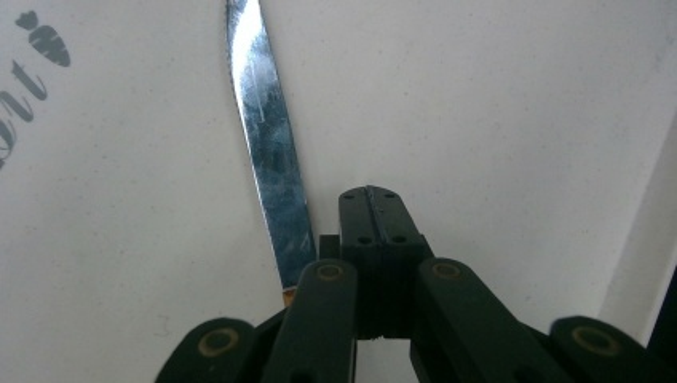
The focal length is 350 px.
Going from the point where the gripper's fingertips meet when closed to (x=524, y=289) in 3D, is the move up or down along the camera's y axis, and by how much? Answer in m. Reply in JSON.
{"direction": "down", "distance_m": 0.028}

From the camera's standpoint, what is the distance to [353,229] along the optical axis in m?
0.08

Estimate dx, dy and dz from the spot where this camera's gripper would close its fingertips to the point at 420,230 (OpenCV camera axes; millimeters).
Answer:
(19, 6, 8)

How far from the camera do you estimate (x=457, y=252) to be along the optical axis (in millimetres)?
123

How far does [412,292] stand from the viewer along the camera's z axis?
0.08 meters

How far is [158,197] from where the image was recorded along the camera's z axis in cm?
11.0

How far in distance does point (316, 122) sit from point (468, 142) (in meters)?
0.06

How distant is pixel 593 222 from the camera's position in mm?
131

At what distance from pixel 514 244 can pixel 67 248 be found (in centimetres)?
14.9

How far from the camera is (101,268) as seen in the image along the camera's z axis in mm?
106

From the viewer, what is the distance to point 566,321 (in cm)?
5.8

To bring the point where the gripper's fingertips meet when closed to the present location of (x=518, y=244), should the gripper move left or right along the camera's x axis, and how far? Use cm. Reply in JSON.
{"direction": "right", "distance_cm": 5.6}

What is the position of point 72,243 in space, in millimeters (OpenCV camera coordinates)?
(-82, 16, 106)

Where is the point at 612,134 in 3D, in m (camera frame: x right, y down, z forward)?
(0.106, -0.022, 0.134)

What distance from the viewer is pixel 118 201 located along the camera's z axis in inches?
4.27

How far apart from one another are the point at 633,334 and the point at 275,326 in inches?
5.07

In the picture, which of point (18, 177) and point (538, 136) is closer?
point (18, 177)

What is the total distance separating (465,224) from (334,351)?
0.288 feet

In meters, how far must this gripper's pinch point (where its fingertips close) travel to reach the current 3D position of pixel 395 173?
0.02

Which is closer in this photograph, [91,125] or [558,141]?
[91,125]

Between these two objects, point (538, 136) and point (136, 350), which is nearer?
point (136, 350)

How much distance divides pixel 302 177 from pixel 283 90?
3.1cm

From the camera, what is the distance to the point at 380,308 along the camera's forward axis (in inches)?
3.06

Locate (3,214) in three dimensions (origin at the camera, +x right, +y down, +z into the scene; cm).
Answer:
(-10.1, 0.7, 10.4)

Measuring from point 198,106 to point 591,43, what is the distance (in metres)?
0.15
